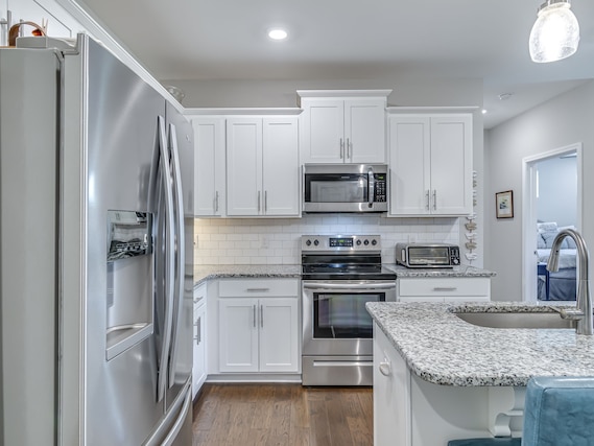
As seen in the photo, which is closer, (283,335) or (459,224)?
(283,335)

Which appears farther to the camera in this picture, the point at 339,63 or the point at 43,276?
the point at 339,63

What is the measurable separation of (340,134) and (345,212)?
0.68 m

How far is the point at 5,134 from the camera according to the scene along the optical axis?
91 centimetres

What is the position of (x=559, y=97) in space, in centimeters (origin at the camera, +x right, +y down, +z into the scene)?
(296, -141, 404)

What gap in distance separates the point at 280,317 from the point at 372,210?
3.91ft

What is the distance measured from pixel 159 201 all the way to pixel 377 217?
2.53 m

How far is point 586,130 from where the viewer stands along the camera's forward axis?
3.61 meters

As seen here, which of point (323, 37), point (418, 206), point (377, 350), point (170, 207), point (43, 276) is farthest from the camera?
point (418, 206)

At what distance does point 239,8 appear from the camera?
92.3 inches

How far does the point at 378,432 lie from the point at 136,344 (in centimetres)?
105

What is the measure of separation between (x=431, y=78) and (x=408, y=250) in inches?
67.2

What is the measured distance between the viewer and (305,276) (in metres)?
2.88

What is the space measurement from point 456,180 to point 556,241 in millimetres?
1976

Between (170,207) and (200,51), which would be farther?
(200,51)

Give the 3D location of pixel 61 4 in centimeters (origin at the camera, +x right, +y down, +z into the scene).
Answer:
(-107, -99, 165)

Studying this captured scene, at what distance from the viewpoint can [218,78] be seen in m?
3.50

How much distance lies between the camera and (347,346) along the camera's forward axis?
2.84 m

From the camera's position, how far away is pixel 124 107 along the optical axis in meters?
1.05

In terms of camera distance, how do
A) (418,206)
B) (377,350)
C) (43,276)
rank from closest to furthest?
(43,276)
(377,350)
(418,206)

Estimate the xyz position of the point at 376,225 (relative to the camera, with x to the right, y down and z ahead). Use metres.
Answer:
(0.76, 0.02, 3.45)

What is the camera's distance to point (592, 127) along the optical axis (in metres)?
3.52

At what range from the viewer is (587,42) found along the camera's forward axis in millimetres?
2803
